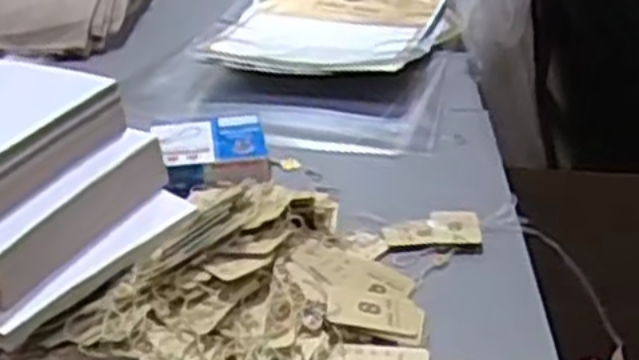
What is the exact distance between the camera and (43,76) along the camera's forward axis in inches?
29.91

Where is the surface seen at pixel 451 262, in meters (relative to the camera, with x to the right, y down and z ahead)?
(0.104, 0.064, 0.739)

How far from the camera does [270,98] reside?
1.040m

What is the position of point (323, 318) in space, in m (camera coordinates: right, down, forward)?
(0.003, 0.096, 0.656)

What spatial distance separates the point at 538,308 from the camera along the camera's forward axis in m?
0.679

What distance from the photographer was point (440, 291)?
712 mm

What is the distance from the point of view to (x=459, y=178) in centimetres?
92.0

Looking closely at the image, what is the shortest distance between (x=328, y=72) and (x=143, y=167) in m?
0.358

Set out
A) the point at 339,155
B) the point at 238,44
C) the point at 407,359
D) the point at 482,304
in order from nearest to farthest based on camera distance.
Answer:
the point at 407,359 < the point at 482,304 < the point at 339,155 < the point at 238,44

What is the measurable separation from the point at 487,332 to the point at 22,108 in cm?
41.8

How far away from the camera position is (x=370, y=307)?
67.0cm

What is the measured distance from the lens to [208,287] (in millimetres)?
668

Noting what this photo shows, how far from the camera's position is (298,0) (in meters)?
1.252

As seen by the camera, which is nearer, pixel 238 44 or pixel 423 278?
pixel 423 278

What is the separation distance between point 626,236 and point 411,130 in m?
0.410

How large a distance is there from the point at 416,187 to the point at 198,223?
0.955ft

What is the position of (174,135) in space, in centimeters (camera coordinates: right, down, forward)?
(-13.7, -4.2, 88.9)

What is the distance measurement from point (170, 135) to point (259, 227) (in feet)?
0.740

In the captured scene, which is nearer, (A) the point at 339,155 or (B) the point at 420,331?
(B) the point at 420,331

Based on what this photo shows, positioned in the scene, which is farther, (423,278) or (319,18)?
(319,18)

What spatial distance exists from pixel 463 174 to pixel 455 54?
0.252 meters

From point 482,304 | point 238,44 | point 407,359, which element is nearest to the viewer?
point 407,359

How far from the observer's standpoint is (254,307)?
66.0 cm
